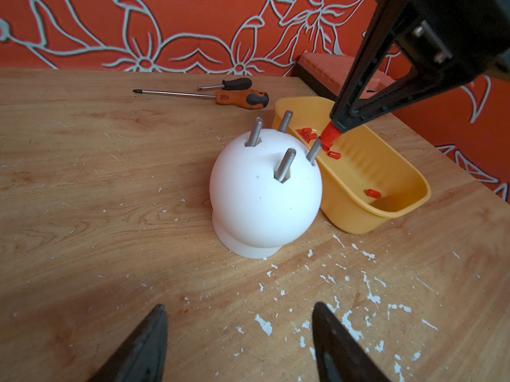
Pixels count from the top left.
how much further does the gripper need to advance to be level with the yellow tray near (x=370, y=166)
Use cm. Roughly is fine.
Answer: 30
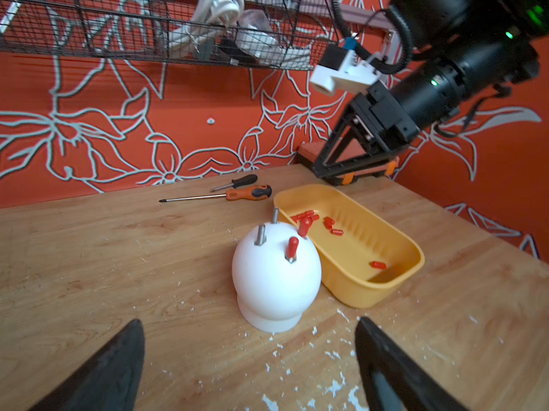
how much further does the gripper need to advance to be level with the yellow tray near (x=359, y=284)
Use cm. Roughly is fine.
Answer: 16
